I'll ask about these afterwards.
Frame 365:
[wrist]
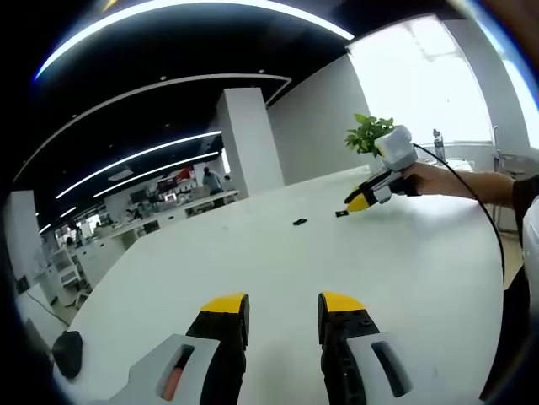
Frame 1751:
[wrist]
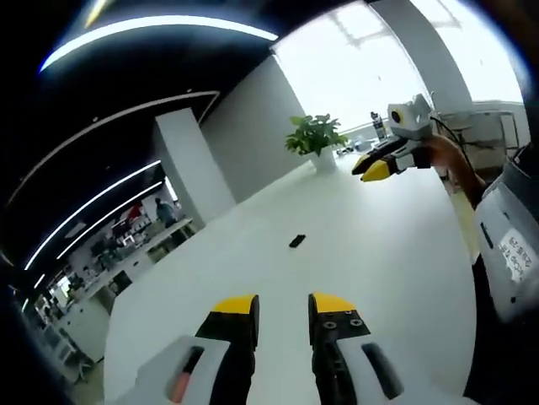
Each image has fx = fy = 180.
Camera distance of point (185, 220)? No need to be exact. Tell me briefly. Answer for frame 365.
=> Roughly 889 mm from the viewpoint.
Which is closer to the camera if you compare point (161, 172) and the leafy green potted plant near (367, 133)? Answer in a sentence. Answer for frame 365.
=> The leafy green potted plant near (367, 133) is closer to the camera.
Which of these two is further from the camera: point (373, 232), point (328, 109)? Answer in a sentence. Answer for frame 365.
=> That's point (328, 109).
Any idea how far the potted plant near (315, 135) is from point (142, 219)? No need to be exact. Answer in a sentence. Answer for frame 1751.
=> My estimate is 5088 mm.
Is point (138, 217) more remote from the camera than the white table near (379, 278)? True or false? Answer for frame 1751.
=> true
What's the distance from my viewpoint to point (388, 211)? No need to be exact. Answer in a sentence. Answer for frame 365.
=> Point (388, 211) sits about 320 mm away.
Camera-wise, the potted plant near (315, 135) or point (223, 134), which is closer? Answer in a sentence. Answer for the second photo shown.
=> The potted plant near (315, 135) is nearer.
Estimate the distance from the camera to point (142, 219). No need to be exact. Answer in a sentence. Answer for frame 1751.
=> The camera is 3973 mm from point (142, 219).
